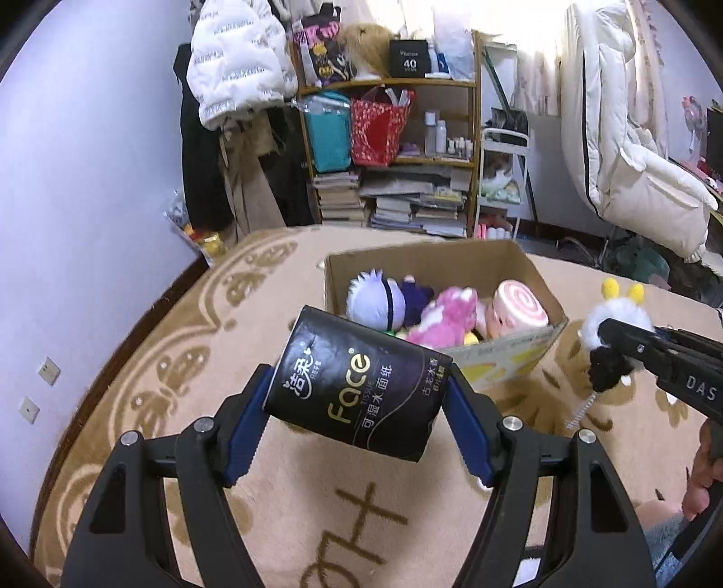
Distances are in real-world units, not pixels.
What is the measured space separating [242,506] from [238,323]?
0.270m

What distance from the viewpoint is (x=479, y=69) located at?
2.166ft

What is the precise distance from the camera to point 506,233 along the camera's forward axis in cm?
109.4

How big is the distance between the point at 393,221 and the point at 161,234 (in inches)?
41.19

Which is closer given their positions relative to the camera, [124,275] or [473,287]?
[473,287]

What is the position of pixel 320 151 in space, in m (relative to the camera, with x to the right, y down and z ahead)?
(-0.147, -0.560, 0.982)

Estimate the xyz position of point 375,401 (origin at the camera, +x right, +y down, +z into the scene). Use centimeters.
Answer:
(0.6, 3.9, 9.7)

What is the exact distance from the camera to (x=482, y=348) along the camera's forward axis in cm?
22.5

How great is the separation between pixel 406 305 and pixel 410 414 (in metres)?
0.241

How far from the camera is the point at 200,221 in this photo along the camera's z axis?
1.003 m

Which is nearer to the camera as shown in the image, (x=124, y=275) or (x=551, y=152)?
(x=124, y=275)

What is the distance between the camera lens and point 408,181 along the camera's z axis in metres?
1.093

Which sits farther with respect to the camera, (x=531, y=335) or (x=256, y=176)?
(x=256, y=176)

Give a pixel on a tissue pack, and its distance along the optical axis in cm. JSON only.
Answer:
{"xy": [357, 385], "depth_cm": 9.8}

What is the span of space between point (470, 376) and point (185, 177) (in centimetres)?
116.8

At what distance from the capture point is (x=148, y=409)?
29.8 centimetres

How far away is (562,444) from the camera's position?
0.062m

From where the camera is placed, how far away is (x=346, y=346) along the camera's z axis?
0.335 feet
